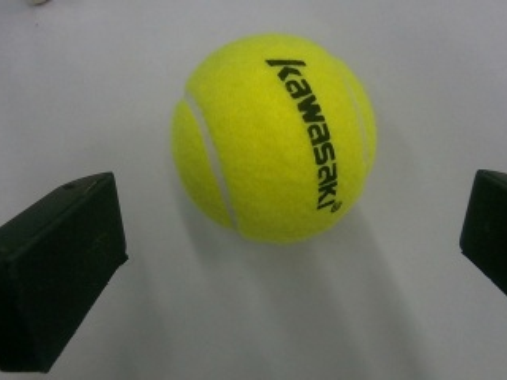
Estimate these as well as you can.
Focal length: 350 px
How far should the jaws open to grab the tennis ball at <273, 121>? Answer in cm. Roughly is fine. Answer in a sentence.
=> In reality, the tennis ball at <273, 121> is 6cm wide.
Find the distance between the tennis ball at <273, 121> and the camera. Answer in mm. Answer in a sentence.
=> The tennis ball at <273, 121> has a depth from the camera of 85mm.
